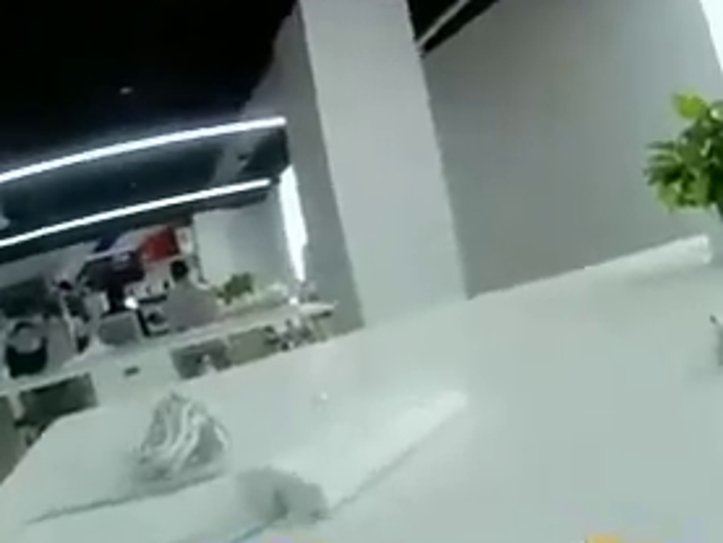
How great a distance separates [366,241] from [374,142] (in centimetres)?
58.3

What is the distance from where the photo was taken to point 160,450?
473mm

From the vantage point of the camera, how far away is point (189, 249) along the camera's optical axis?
5510 mm

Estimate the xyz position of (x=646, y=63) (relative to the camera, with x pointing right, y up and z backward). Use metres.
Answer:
(1.440, 1.113, -2.464)

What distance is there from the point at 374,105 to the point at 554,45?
1.159 metres

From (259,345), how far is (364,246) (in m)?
1.731

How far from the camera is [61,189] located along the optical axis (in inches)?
196.80

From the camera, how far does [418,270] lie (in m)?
3.202

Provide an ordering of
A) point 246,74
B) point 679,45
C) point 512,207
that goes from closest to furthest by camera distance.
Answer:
1. point 679,45
2. point 512,207
3. point 246,74

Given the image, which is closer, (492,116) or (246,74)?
(492,116)

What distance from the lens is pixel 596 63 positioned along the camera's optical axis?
2764mm

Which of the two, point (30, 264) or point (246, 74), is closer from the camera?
point (246, 74)

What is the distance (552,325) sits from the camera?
0.790 meters

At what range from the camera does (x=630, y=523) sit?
0.227 meters

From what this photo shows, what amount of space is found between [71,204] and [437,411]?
560.2 centimetres

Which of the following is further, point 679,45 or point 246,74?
point 246,74

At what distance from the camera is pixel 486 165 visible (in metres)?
3.871

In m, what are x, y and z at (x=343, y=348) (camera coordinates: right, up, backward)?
(-0.036, -0.147, -1.056)

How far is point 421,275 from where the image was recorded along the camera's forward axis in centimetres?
320.5

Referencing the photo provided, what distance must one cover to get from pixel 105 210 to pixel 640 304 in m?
5.441

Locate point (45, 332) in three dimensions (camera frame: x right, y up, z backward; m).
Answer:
(-1.927, -0.336, -2.941)

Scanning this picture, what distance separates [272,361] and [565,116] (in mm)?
2653

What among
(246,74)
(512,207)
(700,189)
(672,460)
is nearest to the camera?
(672,460)
